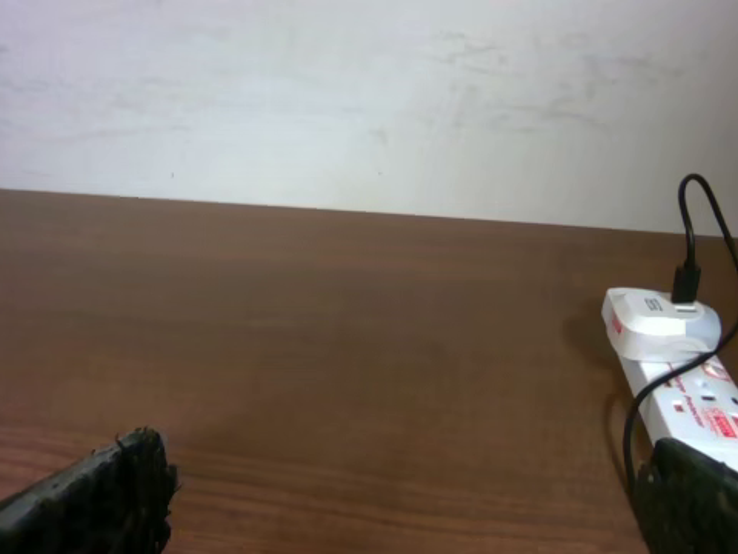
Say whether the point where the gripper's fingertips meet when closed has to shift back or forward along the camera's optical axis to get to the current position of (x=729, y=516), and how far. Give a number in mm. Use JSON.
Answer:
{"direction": "back", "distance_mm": 28}

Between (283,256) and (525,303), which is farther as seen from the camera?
(283,256)

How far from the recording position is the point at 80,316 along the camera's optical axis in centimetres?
44.3

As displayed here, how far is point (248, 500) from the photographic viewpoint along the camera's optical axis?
28.1 centimetres

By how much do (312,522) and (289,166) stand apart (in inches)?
17.51

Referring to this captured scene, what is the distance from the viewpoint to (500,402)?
340 mm

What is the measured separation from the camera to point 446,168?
0.588 meters

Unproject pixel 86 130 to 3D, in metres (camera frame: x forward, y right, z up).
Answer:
(0.638, -0.344, 0.180)

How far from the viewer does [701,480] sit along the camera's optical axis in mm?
73

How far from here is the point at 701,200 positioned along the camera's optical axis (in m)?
0.555

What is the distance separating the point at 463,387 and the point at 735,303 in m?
0.298

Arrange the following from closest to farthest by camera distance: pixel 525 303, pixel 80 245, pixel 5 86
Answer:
pixel 525 303, pixel 80 245, pixel 5 86

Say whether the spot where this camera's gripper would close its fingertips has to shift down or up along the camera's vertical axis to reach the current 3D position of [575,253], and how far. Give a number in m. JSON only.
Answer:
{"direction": "up", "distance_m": 0.061}

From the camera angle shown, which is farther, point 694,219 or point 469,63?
point 694,219

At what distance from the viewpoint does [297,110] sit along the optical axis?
58.3 centimetres

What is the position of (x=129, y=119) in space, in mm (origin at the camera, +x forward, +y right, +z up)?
(622, -285, 189)

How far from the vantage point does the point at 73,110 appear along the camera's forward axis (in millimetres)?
628

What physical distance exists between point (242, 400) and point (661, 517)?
0.300 m

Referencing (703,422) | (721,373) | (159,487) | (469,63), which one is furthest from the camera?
(469,63)

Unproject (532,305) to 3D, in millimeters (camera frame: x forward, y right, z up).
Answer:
(444, 150, -26)

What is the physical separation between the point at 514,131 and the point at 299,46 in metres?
0.255

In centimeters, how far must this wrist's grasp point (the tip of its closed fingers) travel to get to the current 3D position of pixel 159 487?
4.7

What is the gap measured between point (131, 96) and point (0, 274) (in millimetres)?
244

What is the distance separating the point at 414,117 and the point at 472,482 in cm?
41.0

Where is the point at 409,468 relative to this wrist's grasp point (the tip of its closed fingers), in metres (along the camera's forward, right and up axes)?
(0.200, 0.017, -0.079)

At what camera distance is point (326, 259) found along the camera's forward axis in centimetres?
52.7

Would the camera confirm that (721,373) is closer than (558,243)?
Yes
